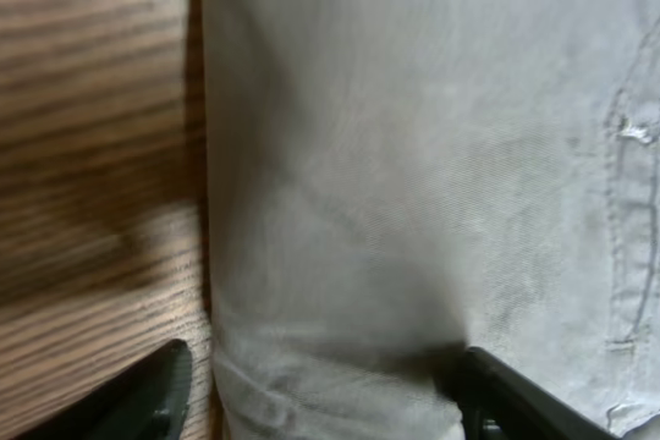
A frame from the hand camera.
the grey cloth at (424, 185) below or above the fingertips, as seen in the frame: above
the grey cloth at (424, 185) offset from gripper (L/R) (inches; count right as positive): +1.1
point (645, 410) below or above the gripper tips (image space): below
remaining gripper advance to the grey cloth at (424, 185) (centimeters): 3.5
